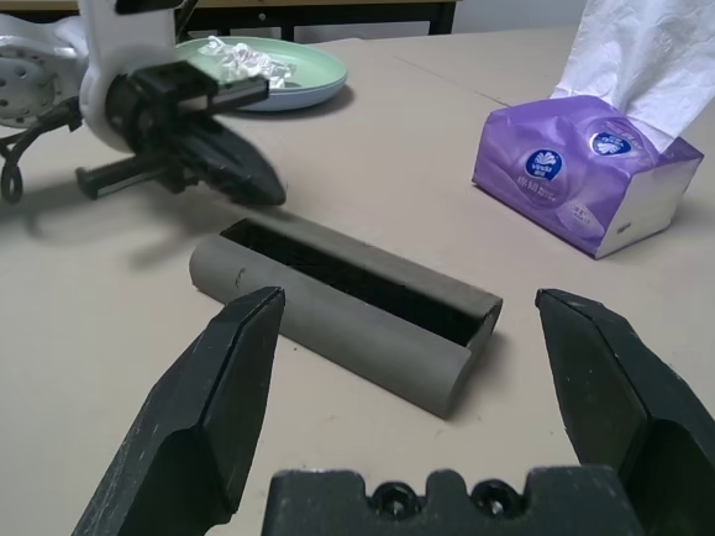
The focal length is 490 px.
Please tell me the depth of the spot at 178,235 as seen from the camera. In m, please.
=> About 0.304 m.
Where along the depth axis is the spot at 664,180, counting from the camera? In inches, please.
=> About 12.6 in.
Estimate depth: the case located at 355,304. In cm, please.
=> About 22.7 cm.
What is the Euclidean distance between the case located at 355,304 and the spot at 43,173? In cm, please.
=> About 27.5 cm.
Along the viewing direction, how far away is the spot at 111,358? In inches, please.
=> About 8.7 in.
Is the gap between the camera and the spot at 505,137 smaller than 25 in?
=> Yes.
